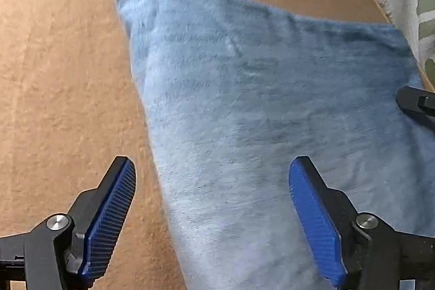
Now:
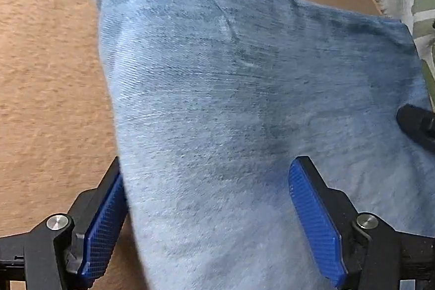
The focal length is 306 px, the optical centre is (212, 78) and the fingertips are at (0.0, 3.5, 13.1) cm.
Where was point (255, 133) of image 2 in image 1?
[258, 127]
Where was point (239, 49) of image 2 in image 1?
[242, 62]
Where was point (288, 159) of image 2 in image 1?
[290, 149]
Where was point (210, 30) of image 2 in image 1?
[218, 49]
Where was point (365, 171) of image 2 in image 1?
[360, 161]
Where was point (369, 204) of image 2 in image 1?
[365, 191]
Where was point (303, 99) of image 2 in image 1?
[301, 99]
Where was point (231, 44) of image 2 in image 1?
[236, 58]
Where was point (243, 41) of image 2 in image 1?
[246, 55]
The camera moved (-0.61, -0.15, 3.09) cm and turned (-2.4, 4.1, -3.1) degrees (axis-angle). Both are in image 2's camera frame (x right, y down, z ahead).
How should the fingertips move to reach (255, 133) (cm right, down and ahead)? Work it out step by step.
Same point in image 1: (258, 127)
Lens distortion: small
Corrected for the turn = (258, 127) rotated by (2.4, -4.1, 3.1) degrees = (233, 115)
Disparity in x = 233 - 255 = -22 px
Pixels from centre = 233 - 212 = 21 px
Depth = (focal length * move right - pixels from centre * move ahead) / disparity = (306 * (-0.61) - 21 * 3.09) / (-22) = (-186.66 - 64.89) / (-22) = -251.55 / (-22) = 11.4 cm
Right of the camera = (x - centre x) * depth / focal length = (255 - 212) * 11.4 / 306 = 1.6 cm
Down from the camera = (y - centre y) * depth / focal length = (133 - 78) * 11.4 / 306 = 2.0 cm
From the fingertips = (right, down, depth) - fingertips = (1.6, 2.0, 11.4) - (0.0, 3.5, 13.1) = (1.6, -1.5, -1.7) cm
If I closed now, would that point be between the fingertips? maybe
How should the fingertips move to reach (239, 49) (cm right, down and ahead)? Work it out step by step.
Same point in image 1: (242, 62)
Lens distortion: small
Corrected for the turn = (242, 62) rotated by (2.4, -4.1, 3.1) degrees = (221, 50)
Disparity in x = 221 - 239 = -18 px
Pixels from centre = 221 - 212 = 9 px
Depth = (focal length * move right - pixels from centre * move ahead) / disparity = (306 * (-0.61) - 9 * 3.09) / (-18) = (-186.66 - 27.81) / (-18) = -214.47 / (-18) = 11.9 cm
Right of the camera = (x - centre x) * depth / focal length = (239 - 212) * 11.9 / 306 = 1.1 cm
Down from the camera = (y - centre y) * depth / focal length = (49 - 78) * 11.9 / 306 = -1.1 cm
From the fingertips = (right, down, depth) - fingertips = (1.1, -1.1, 11.9) - (0.0, 3.5, 13.1) = (1.1, -4.6, -1.2) cm
If I closed now, would that point be between the fingertips? no
